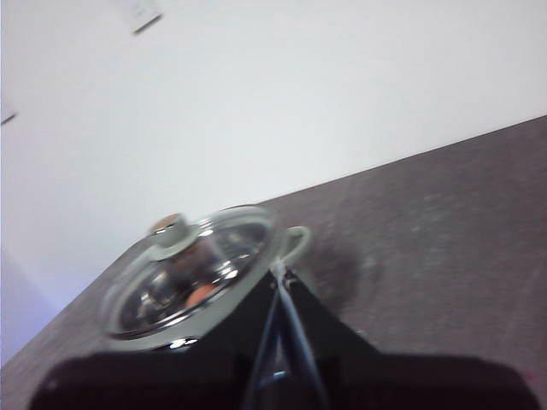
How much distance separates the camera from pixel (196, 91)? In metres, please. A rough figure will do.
The depth is 0.86 metres.
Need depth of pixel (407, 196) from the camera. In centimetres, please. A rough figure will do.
Roughly 64 centimetres from the viewpoint.
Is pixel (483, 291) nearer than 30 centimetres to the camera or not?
No
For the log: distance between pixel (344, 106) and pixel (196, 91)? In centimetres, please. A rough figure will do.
It's about 33 centimetres.
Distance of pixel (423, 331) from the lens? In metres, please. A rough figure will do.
Approximately 0.39 metres.
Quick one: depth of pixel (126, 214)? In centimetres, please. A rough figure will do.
Estimated at 111 centimetres.
